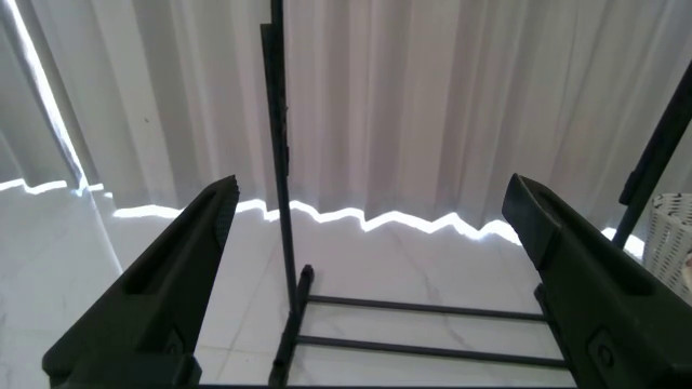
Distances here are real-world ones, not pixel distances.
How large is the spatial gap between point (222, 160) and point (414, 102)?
28.54 inches

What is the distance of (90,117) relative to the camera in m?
1.254

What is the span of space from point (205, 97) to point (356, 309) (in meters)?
0.854

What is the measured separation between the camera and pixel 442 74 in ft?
3.594

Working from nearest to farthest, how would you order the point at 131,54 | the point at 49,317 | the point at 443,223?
the point at 49,317
the point at 131,54
the point at 443,223

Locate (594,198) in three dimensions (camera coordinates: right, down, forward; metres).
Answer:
(0.900, 0.006, 1.268)

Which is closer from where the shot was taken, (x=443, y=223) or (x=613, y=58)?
(x=613, y=58)

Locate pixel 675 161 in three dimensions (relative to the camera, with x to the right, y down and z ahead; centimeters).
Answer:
(109.6, -11.7, 116.5)

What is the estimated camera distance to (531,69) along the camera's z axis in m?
1.073

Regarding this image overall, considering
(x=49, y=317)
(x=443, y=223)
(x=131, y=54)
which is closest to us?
(x=49, y=317)

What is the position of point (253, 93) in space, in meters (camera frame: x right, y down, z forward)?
(-0.306, -0.343, 1.169)

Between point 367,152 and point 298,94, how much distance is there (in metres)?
0.307

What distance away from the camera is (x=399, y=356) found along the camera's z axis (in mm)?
884

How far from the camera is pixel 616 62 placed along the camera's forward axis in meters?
1.046

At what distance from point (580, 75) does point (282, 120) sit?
37.31 inches

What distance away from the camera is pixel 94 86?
1193 mm

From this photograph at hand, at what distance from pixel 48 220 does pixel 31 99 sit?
453 mm

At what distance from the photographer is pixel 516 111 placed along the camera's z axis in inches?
44.82

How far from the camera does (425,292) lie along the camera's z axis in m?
1.076

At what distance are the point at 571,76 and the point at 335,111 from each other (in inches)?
29.10

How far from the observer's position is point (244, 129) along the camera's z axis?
4.069 ft

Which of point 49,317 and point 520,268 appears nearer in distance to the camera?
point 49,317

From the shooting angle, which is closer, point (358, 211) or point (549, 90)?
point (549, 90)
